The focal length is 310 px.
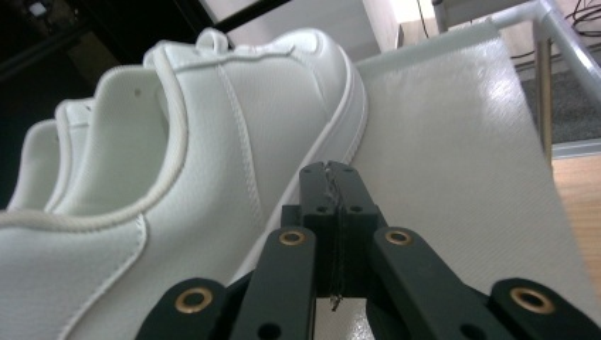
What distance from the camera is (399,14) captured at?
208.8 cm

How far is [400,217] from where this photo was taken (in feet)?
0.50

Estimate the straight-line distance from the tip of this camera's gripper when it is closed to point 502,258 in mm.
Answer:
73

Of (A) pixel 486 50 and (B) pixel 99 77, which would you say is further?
(B) pixel 99 77

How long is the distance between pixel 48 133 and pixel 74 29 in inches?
49.47

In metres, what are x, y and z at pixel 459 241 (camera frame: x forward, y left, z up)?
(0.131, -0.068, -0.031)

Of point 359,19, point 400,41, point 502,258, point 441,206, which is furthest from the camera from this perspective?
point 400,41

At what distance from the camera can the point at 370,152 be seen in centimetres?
19.4

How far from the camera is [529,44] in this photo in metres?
1.47

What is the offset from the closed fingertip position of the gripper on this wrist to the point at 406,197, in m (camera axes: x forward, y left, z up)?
(0.046, -0.046, -0.008)

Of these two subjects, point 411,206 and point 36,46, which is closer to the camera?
point 411,206

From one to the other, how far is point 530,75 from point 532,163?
1.58 metres

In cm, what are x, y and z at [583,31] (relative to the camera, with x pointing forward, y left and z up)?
(135.1, -124.9, 60.5)

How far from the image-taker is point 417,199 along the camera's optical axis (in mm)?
154

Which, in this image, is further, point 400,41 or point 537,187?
point 400,41

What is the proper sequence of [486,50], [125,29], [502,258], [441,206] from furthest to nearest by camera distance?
[125,29]
[486,50]
[441,206]
[502,258]

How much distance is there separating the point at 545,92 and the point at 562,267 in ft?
0.62

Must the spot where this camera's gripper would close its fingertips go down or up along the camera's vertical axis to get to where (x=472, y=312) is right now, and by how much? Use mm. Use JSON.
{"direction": "down", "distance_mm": 17}

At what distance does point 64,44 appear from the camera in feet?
3.64

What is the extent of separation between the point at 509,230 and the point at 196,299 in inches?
4.87

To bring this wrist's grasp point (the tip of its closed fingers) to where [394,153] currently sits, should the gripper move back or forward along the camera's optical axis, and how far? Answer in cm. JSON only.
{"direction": "forward", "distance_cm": 7.0}

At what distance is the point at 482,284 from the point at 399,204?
63 millimetres

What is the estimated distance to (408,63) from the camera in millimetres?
235

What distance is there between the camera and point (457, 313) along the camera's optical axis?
5.0cm

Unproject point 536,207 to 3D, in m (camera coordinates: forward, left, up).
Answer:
(0.124, -0.096, -0.016)

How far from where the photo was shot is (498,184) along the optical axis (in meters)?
0.14
